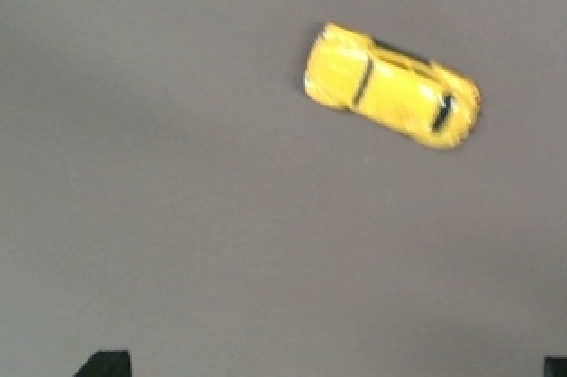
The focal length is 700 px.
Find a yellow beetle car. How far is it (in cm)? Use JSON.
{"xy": [403, 91], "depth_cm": 40.3}
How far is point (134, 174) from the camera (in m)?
0.457
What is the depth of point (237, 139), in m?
0.448
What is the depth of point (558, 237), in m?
0.442
